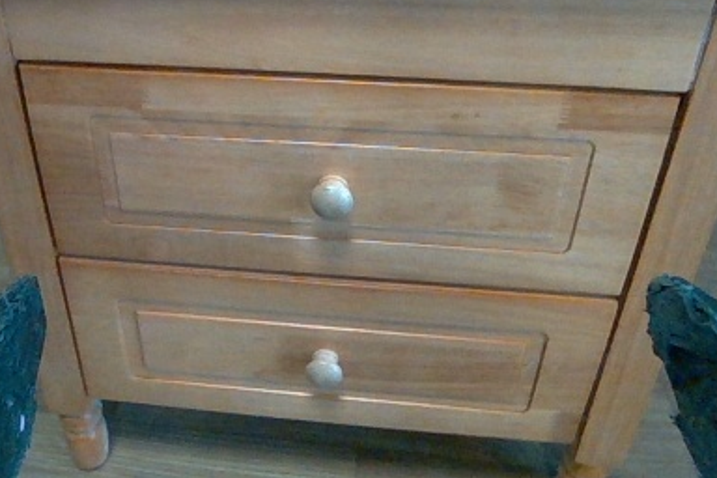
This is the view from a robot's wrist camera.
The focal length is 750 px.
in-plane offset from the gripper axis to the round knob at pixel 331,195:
2.4 cm right; 18.3 cm down.
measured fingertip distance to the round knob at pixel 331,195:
33.7 cm.
